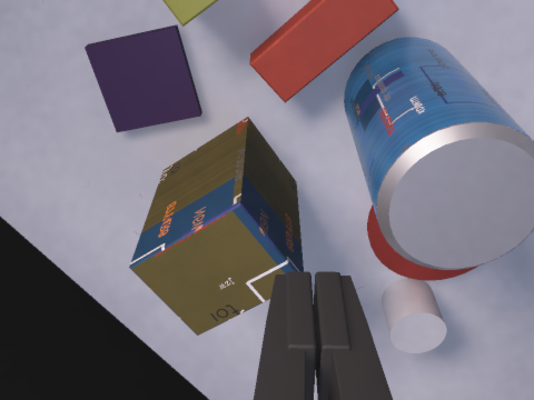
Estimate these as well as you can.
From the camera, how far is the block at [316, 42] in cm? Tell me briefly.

Looks like 28.1 cm.

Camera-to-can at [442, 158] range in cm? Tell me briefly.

Depth: 20.2 cm.

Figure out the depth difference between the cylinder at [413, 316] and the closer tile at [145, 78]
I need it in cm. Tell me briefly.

I'd say 5.1 cm.

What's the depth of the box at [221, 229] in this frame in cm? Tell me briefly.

24.8 cm or so.

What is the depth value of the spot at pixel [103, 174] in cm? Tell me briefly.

Roughly 34.5 cm.

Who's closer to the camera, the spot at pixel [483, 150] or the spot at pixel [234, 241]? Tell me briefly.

The closer one is the spot at pixel [483, 150].

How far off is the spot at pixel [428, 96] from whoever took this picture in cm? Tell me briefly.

Looks like 22.7 cm.

